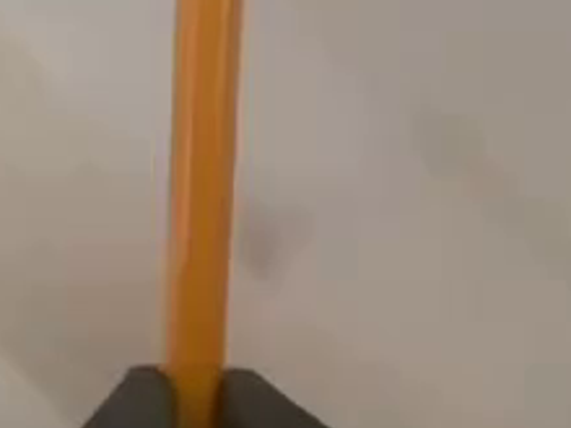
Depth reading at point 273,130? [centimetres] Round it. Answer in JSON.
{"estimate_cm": 17}
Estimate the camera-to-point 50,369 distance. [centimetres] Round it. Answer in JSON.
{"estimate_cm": 16}
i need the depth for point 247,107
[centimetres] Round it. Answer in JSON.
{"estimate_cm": 17}
